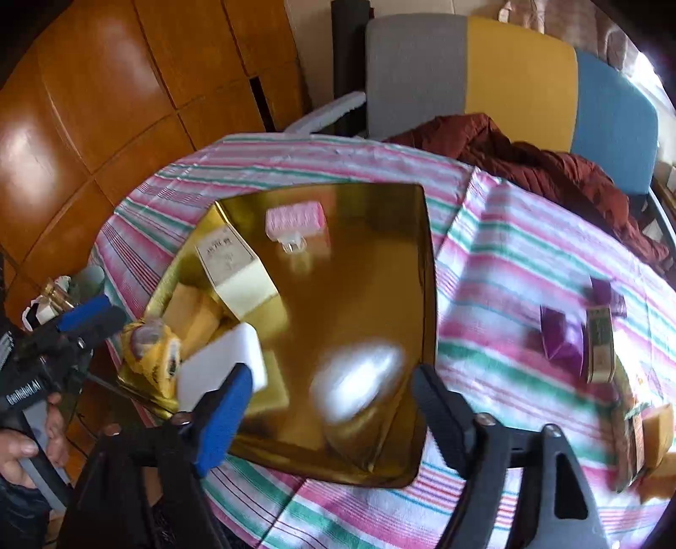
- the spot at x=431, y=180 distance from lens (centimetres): 34
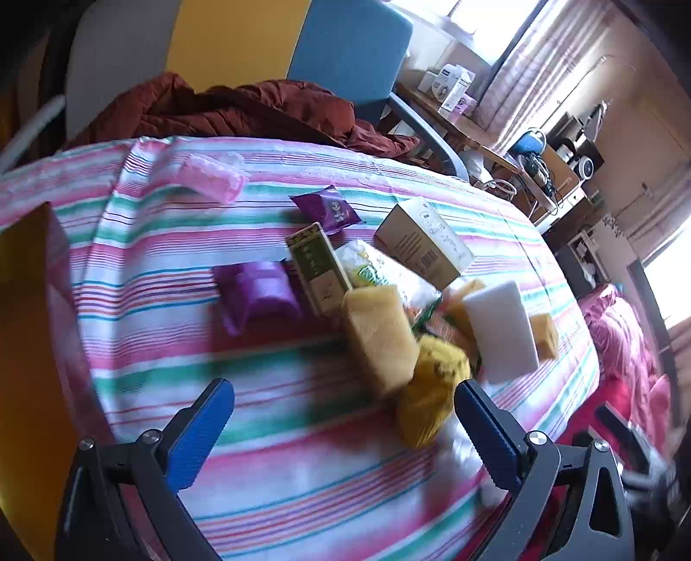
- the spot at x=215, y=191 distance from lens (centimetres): 21
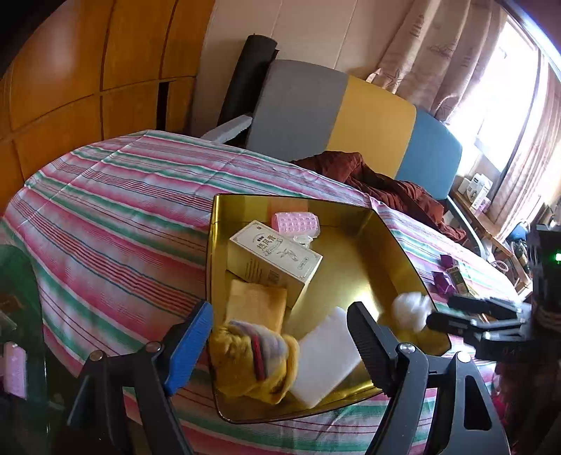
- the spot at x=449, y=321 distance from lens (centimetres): 13
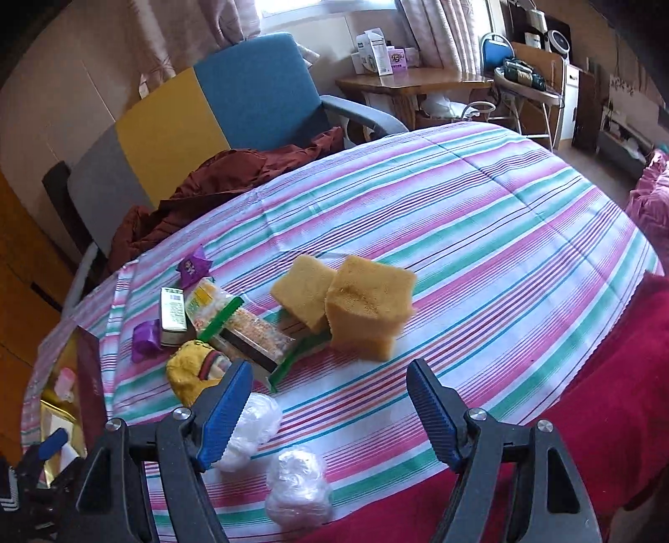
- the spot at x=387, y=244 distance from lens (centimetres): 28
